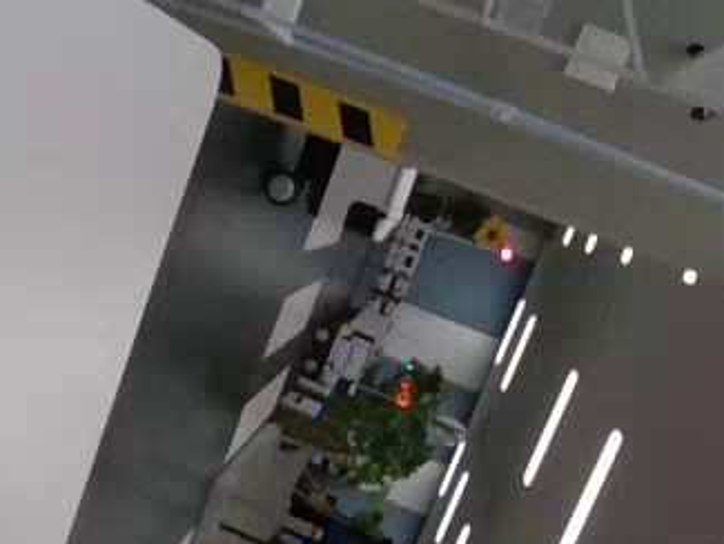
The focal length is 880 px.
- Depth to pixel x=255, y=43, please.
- approx. 2.19 meters
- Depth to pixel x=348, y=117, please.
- approx. 2.19 meters
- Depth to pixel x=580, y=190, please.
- approx. 2.12 meters
